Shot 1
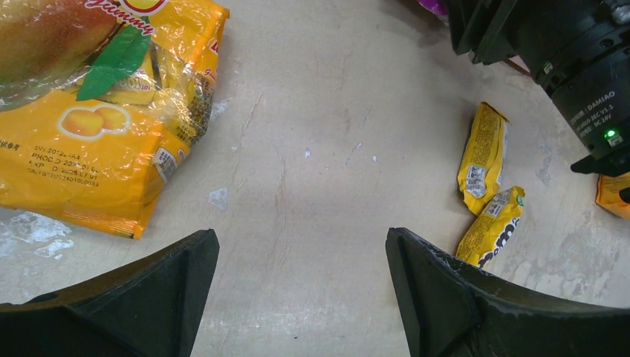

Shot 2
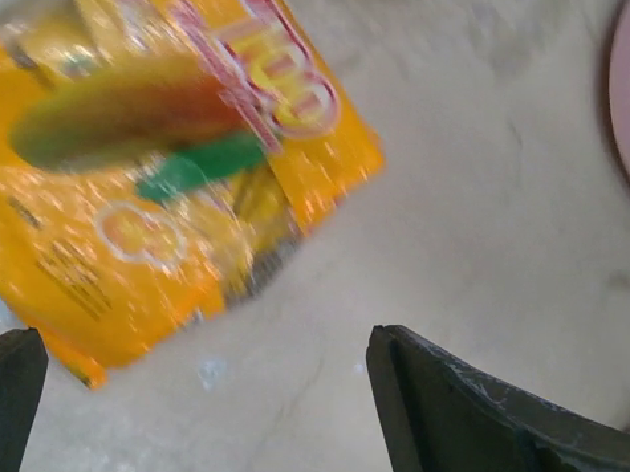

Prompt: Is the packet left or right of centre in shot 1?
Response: right

